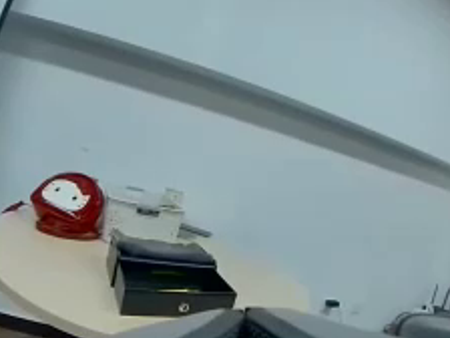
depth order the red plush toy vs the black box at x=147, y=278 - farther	the red plush toy
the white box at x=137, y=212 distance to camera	86.8 cm
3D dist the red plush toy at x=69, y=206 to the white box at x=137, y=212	20.5 cm
